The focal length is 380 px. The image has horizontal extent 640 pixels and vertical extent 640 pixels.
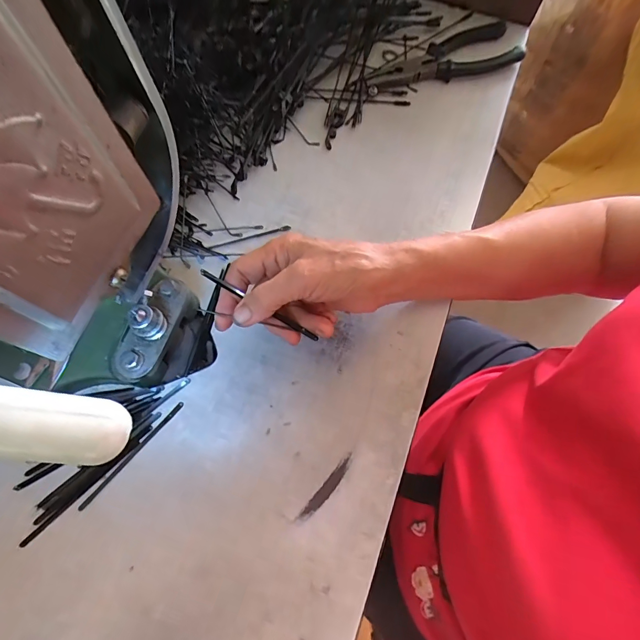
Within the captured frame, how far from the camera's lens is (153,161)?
0.218 meters

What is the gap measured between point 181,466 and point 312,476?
0.327 feet

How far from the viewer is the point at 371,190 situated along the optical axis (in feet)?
1.262

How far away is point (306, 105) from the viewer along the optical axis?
39.4cm

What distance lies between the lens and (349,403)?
306 mm

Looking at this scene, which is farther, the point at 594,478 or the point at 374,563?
the point at 374,563

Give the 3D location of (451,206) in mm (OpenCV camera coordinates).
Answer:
(127, -110, 370)

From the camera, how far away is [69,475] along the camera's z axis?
11.26 inches

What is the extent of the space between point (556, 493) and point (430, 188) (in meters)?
0.284

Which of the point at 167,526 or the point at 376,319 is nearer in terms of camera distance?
the point at 167,526

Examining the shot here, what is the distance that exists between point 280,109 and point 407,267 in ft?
0.725

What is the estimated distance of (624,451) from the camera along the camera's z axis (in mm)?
193

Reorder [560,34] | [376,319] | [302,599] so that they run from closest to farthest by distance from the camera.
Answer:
[302,599]
[376,319]
[560,34]

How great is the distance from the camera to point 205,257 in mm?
344

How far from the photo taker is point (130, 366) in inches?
10.77

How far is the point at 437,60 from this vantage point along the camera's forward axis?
0.406 meters

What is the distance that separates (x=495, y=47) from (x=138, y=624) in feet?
2.052

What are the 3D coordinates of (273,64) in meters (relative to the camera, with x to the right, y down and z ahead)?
(-0.046, -0.252, 0.377)

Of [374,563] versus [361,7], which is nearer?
[374,563]

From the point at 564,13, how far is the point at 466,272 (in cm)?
108.1

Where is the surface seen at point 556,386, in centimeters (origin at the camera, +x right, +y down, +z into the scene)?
(15.4, 4.3, 24.7)

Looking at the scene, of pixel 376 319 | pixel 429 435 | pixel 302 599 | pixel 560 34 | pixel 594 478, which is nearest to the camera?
pixel 594 478

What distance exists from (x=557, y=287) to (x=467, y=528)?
8.31 inches
